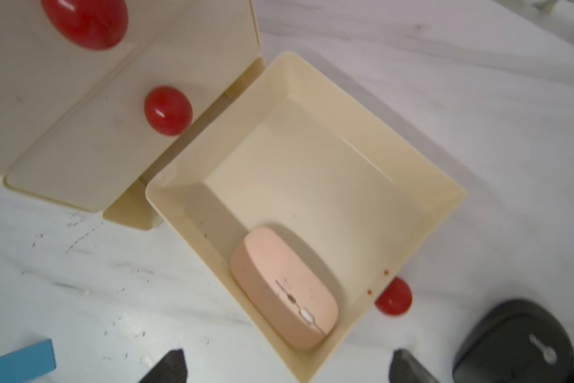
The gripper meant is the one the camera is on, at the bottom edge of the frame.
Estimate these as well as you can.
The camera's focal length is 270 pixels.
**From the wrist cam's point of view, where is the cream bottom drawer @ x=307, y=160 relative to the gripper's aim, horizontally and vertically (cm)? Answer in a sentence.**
Along its own axes, the gripper should go toward the cream bottom drawer @ x=307, y=160 by 1.9cm to the right and 0.5cm up.

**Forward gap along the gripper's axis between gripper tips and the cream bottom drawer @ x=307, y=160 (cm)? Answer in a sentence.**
In the gripper's forward direction, the gap from the tips to the cream bottom drawer @ x=307, y=160 measures 22.1cm.

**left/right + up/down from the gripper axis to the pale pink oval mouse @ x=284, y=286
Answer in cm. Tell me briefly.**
Go 0.4cm to the left and 7.1cm down.

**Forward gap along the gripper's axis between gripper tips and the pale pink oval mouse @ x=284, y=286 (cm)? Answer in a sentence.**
The remaining forward travel before the fingers are even with the pale pink oval mouse @ x=284, y=286 is 12.2cm.

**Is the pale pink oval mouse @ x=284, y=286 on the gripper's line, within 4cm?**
No.

